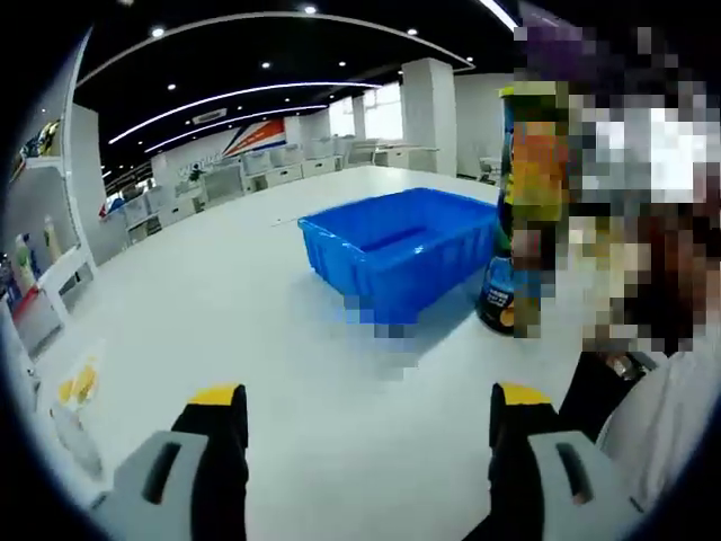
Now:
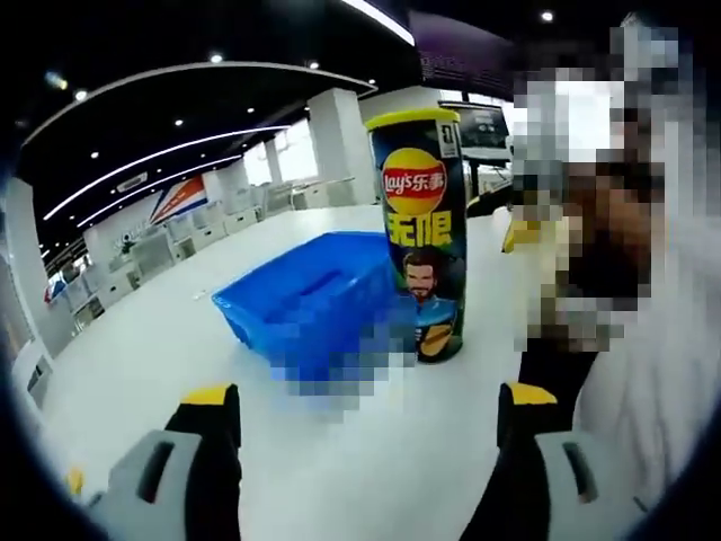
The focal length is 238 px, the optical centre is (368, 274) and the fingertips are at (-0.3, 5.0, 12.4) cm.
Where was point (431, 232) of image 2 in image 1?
[544, 202]
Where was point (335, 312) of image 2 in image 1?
[431, 258]
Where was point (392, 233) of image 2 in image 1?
[508, 194]
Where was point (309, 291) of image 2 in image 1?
[389, 240]
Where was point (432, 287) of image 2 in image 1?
[531, 256]
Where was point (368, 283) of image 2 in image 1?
[463, 242]
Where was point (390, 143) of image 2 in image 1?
[517, 113]
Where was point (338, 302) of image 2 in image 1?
[433, 252]
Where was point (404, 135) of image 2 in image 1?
[535, 108]
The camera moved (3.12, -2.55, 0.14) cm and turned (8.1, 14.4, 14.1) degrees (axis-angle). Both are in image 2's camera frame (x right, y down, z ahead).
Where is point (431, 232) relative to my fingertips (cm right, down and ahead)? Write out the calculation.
Match in image 1: (544, 202)
Lens distortion: too large to triangulate
Depth ≈ 16.1 cm
Right of the camera ≈ 4.4 cm
Down from the camera ≈ -3.0 cm
From the fingertips = (right, down, depth) - fingertips = (4.4, -3.0, 16.1) - (-0.3, 5.0, 12.4) = (4.7, -8.0, 3.7) cm
Between the fingers? no
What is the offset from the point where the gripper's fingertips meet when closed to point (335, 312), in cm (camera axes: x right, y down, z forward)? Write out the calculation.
Match in image 1: (431, 258)
Lens distortion: small
Without the rotation = (431, 258) rotated by (-8.1, -14.4, -14.1) degrees = (369, 284)
Parallax in x = 369 - 335 = 34 px
Pixels from centre = 369 - 368 = 1 px
Depth = (focal length × move right - pixels from centre × move ahead) / parallax = (238 × 3.12 - 1 × 0.14) / 34 = (742.56 - 0.14) / 34 = 742.42 / 34 = 21.8 cm
Right of the camera = (x - centre x) × depth / focal length = (335 - 368) × 21.8 / 238 = -3.0 cm
Down from the camera = (y - centre y) × depth / focal length = (312 - 274) × 21.8 / 238 = 3.5 cm
From the fingertips = (right, down, depth) - fingertips = (-3.0, 3.5, 21.8) - (-0.3, 5.0, 12.4) = (-2.7, -1.5, 9.4) cm
Between the fingers? no
